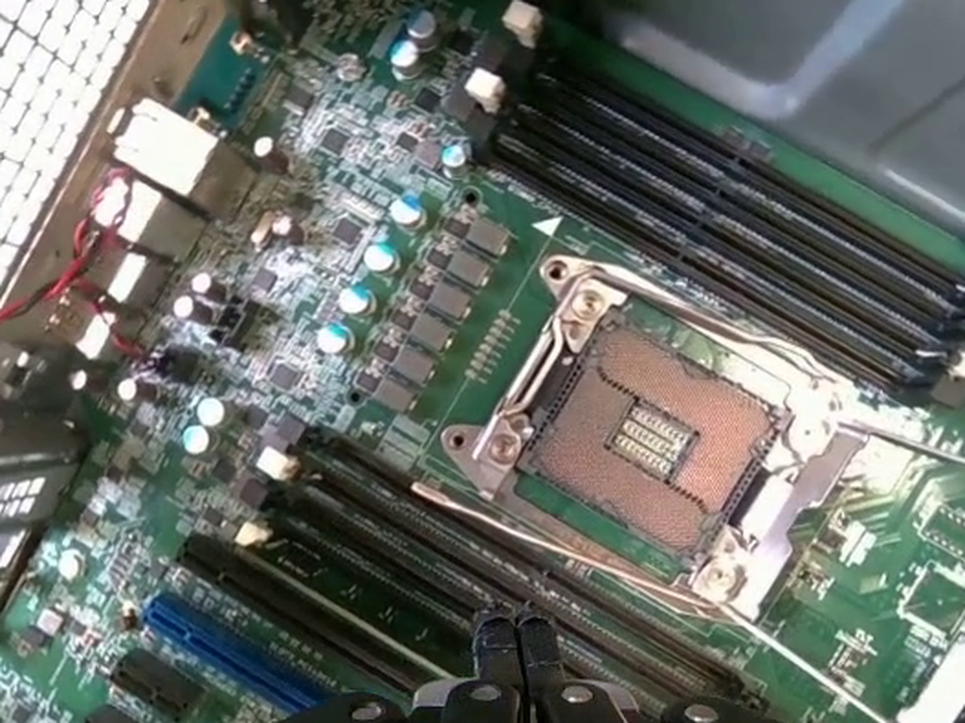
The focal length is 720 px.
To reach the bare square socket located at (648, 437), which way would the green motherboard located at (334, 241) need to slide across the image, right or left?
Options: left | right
right
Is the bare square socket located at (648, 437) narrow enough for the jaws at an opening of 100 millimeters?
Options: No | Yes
Yes
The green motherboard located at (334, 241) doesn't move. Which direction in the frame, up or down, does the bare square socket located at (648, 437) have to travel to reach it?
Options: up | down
up
